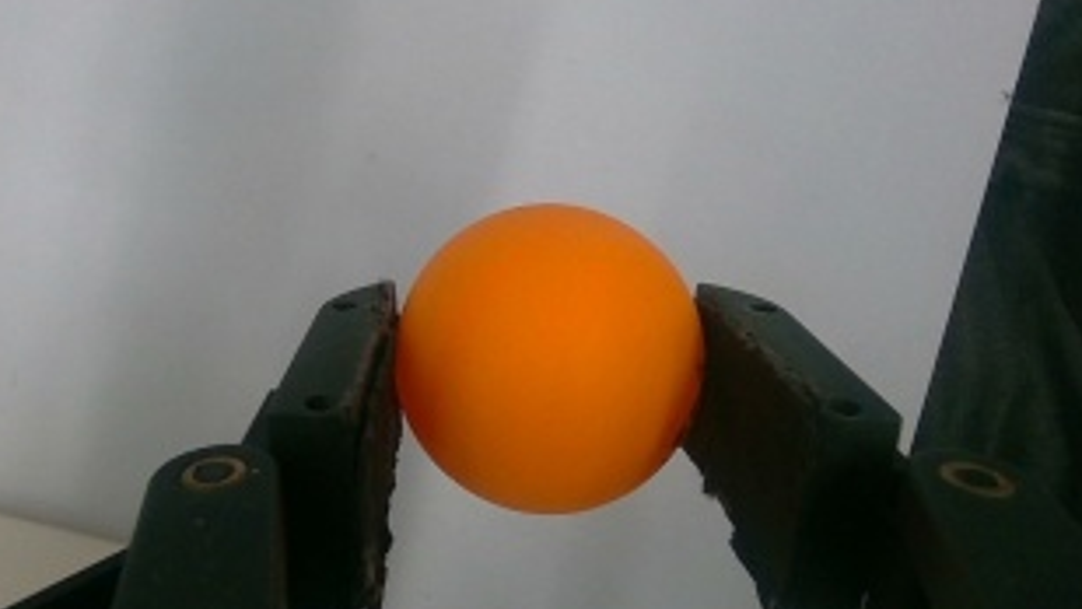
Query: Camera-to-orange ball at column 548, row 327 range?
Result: 76 millimetres
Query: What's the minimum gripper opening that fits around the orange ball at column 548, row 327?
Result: 34 millimetres
